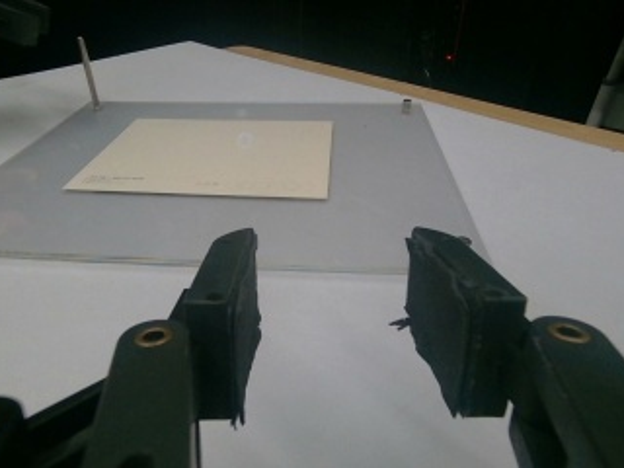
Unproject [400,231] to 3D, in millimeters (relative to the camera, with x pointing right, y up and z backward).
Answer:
(53, 2, -256)

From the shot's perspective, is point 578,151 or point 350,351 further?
point 578,151

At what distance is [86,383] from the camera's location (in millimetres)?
167

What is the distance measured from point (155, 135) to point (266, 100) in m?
0.129

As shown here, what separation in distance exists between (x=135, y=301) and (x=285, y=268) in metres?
0.077

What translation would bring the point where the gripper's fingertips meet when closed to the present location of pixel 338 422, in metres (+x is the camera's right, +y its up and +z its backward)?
(0.005, -0.064, -0.045)

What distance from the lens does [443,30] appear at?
1.930 m

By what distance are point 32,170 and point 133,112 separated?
13.0 cm

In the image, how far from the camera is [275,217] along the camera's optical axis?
264 millimetres

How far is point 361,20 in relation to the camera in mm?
1568

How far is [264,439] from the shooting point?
0.151 m

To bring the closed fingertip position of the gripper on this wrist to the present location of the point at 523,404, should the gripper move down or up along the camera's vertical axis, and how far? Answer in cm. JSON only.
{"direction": "down", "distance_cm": 2.1}

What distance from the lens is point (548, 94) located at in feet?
5.325

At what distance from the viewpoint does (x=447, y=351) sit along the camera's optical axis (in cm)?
8.1

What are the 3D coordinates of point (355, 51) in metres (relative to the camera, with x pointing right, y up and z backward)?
(0.166, 0.698, -1.625)

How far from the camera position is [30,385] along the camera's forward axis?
0.165 m

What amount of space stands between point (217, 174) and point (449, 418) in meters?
0.221

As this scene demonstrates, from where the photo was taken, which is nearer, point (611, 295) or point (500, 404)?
point (500, 404)

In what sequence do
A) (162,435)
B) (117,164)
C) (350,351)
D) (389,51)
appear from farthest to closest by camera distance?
(389,51)
(117,164)
(350,351)
(162,435)

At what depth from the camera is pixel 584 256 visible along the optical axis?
0.241 metres

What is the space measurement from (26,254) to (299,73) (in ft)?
1.287

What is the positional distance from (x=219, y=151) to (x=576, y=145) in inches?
11.67

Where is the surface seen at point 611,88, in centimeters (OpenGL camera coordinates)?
(98.1, 47.7, -142.0)

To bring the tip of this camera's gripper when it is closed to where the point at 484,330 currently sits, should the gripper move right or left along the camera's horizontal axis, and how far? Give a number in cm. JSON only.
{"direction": "right", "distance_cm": 2.4}

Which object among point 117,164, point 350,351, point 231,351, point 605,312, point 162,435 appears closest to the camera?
point 162,435

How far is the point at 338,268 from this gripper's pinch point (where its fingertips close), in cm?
11.6

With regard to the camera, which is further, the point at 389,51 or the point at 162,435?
the point at 389,51
